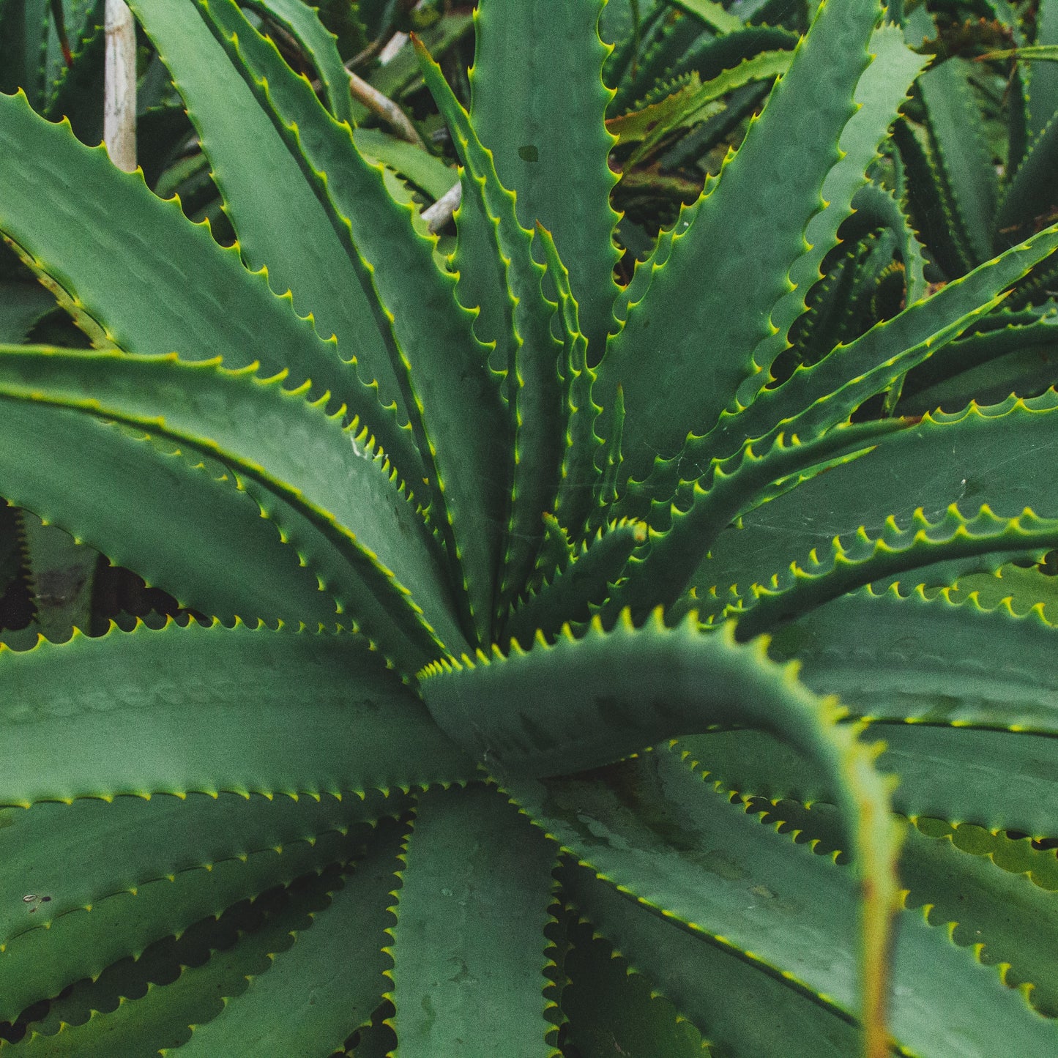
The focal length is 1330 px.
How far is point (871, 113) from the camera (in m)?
0.950
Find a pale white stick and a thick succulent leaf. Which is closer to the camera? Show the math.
Pale white stick: pixel (384, 109), depth ≈ 120.9 cm
Thick succulent leaf: pixel (522, 351), depth ≈ 80.6 cm
Compare the depths: 80.6 < 120.9
Closer: thick succulent leaf
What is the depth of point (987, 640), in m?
0.750
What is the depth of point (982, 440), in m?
0.870
